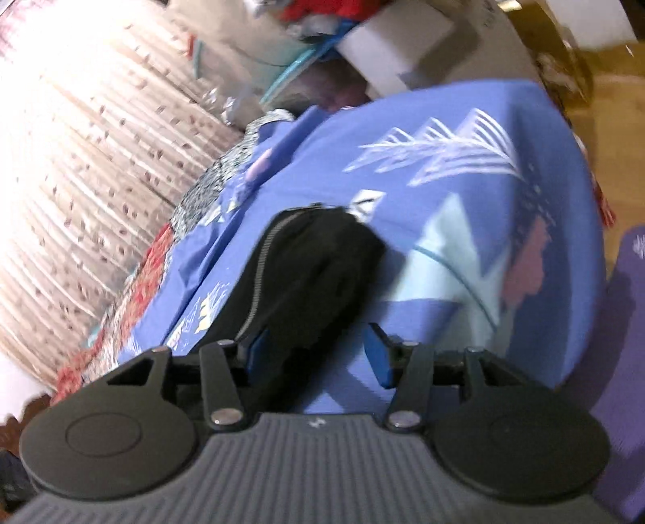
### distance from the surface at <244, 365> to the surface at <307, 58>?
508 millimeters

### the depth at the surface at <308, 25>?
361 millimeters

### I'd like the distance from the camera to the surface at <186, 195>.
895 millimeters

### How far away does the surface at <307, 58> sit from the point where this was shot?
429 millimeters

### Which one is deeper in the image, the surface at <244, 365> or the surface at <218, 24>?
The surface at <218, 24>

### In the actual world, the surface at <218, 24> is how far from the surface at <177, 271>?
523 millimeters

